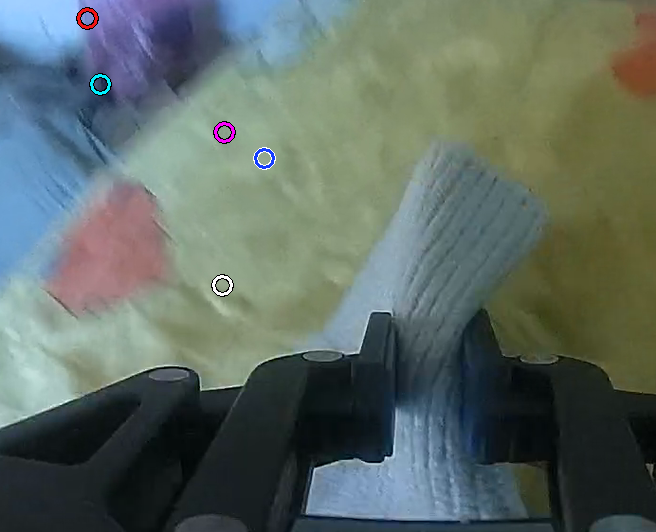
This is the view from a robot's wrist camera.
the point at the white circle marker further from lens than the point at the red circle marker no
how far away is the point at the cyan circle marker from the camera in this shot 166.9 centimeters
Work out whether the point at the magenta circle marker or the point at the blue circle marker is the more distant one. the point at the magenta circle marker
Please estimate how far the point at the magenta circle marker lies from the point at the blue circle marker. 6.8 centimeters
